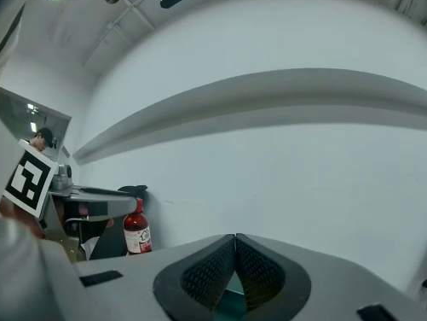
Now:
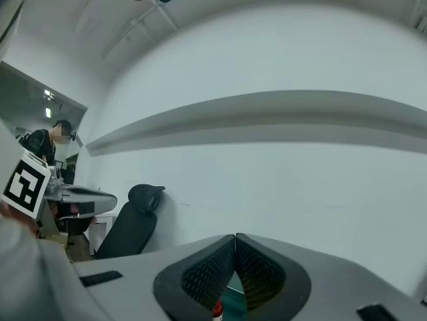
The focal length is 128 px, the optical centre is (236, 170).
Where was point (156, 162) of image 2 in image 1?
[141, 162]
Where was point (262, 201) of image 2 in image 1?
[245, 191]
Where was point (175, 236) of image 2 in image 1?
[163, 234]
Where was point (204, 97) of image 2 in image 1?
[180, 90]
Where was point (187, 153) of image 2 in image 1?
[170, 149]
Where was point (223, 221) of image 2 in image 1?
[208, 215]
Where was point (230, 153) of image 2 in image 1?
[211, 144]
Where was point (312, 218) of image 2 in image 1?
[300, 205]
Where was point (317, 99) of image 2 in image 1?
[296, 80]
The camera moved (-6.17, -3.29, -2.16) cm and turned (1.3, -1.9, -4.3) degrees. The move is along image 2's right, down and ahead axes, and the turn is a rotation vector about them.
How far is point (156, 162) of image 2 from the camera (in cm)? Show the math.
In image 1: (141, 162)
Lens distortion: too large to triangulate
Estimated depth: about 80.8 cm
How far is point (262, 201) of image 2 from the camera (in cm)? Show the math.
In image 1: (245, 191)
Lens distortion: small
With the camera's turn undone = (245, 191) rotated by (-1.3, 1.9, 4.3) degrees = (248, 195)
Parallax in x = 248 - 262 = -14 px
Pixels from centre = 248 - 236 = 12 px
Depth = (focal length * move right - pixels from centre * move ahead) / parallax = (128 * (-6.17) - 12 * (-2.16)) / (-14) = (-789.76 - (-25.92)) / (-14) = -763.84 / (-14) = 54.6 cm
